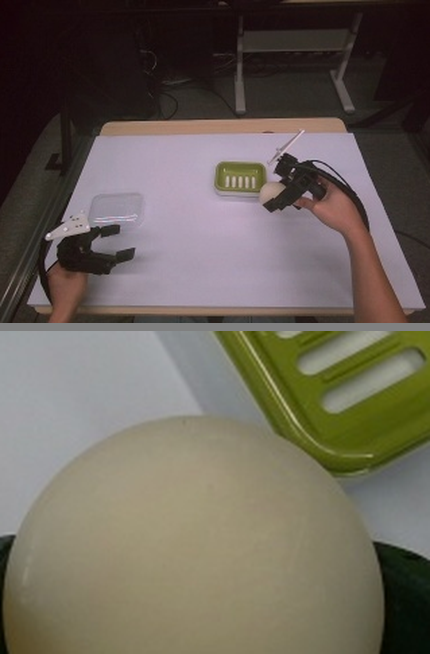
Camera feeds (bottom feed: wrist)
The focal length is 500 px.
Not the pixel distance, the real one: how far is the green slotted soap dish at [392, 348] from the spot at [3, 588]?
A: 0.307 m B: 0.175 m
B
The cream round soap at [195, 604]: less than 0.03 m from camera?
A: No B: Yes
A
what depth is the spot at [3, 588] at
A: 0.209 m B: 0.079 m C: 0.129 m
B
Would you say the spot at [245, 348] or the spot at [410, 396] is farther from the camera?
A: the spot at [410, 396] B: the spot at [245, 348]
A
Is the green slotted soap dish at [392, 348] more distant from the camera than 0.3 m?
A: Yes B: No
B
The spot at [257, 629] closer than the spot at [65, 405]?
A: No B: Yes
B
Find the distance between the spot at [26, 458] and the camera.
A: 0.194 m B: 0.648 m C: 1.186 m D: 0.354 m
A
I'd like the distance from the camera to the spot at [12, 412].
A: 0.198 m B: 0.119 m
A
